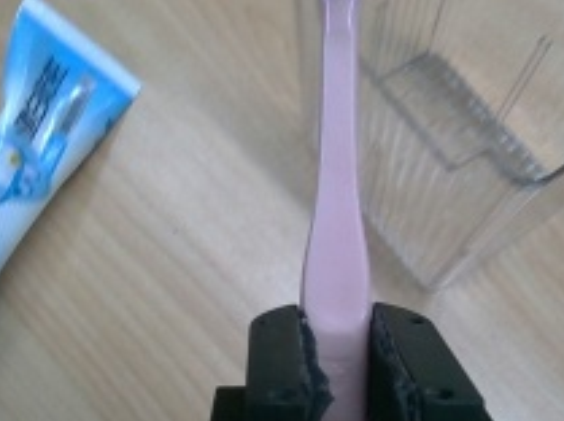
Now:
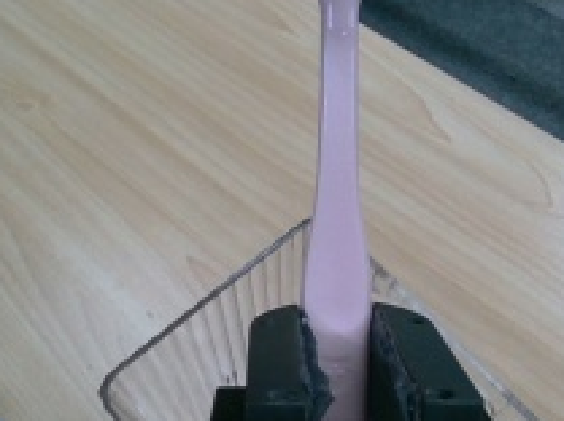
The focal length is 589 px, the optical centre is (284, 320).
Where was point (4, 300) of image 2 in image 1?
out of view
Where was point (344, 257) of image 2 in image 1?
moved
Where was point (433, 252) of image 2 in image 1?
out of view
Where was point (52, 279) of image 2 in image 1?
out of view
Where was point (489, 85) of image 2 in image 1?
out of view
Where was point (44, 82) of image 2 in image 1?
out of view
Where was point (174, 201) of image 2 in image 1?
out of view
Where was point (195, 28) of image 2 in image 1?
out of view
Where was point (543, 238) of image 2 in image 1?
out of view
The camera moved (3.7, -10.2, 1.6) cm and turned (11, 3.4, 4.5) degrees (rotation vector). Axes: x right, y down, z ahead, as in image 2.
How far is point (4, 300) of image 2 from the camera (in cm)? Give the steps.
In image 1: out of view, so can't triangulate
Depth ≈ 30.5 cm
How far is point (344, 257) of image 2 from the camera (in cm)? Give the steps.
In image 1: it moved, so can't triangulate
Depth ≈ 9.7 cm
